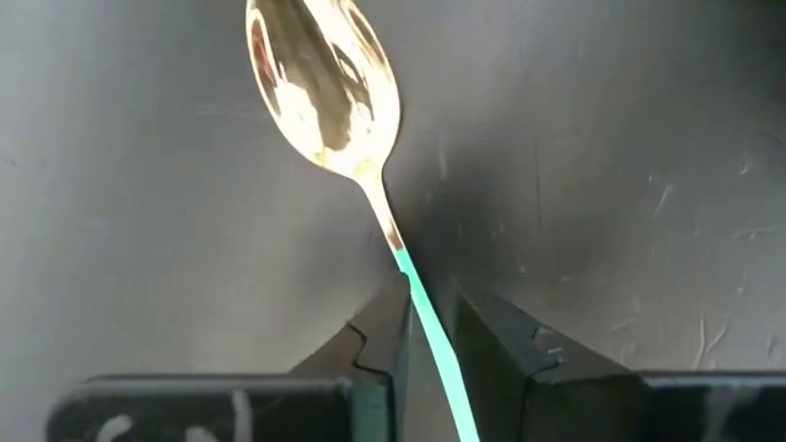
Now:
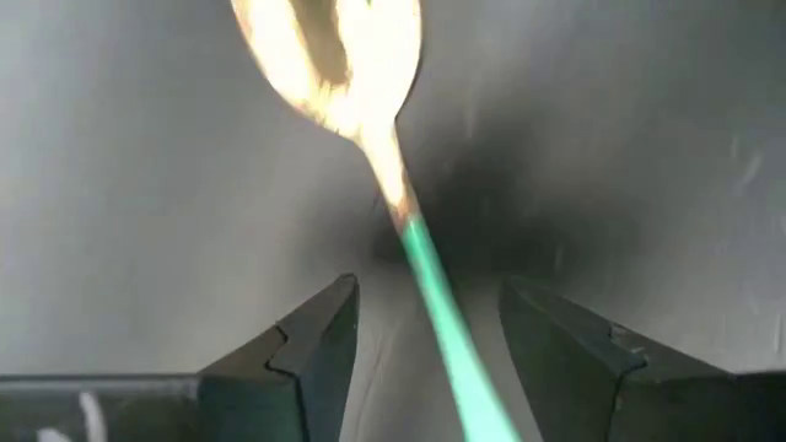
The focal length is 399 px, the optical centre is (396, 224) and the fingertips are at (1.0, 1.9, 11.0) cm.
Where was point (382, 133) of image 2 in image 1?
[374, 176]
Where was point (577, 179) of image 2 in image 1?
[534, 205]
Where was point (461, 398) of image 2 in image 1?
[449, 399]
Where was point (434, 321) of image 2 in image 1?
[424, 326]
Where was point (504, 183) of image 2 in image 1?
[475, 209]
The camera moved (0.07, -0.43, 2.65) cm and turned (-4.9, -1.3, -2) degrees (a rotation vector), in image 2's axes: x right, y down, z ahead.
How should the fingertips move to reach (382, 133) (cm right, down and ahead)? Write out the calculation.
In image 1: (374, 176)
Lens distortion: small
Corrected for the turn = (374, 176) rotated by (4.9, 1.3, 2) degrees = (385, 140)
Parallax in y = 140 − 133 = 7 px, too small to triangulate
Depth ≈ 11.6 cm
Right of the camera = (x − centre x) × depth ÷ focal length = (382 − 396) × 11.6 ÷ 399 = -0.4 cm
Down from the camera = (y − centre y) × depth ÷ focal length = (133 − 224) × 11.6 ÷ 399 = -2.6 cm
From the fingertips = (right, down, depth) − fingertips = (-0.4, -2.6, 11.6) − (1.0, 1.9, 11.0) = (-1.4, -4.5, 0.6) cm
Between the fingers? no
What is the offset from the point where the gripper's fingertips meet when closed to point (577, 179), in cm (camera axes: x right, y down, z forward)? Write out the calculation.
In image 1: (534, 205)
Lens distortion: small
Corrected for the turn = (534, 205) rotated by (4.9, 1.3, 2) degrees = (546, 175)
Parallax in x = 546 − 577 = -31 px
Pixels from centre = 546 − 396 = 150 px
Depth = (focal length × move right − pixels from centre × move ahead) ÷ parallax = (399 × 0.07 − 150 × 2.65) ÷ (-31) = (27.93 − 397.5) ÷ (-31) = -369.57 ÷ (-31) = 11.9 cm
Right of the camera = (x − centre x) × depth ÷ focal length = (577 − 396) × 11.9 ÷ 399 = 5.4 cm
Down from the camera = (y − centre y) × depth ÷ focal length = (179 − 224) × 11.9 ÷ 399 = -1.3 cm
From the fingertips = (right, down, depth) − fingertips = (5.4, -1.3, 11.9) − (1.0, 1.9, 11.0) = (4.4, -3.2, 0.9) cm
Between the fingers? no
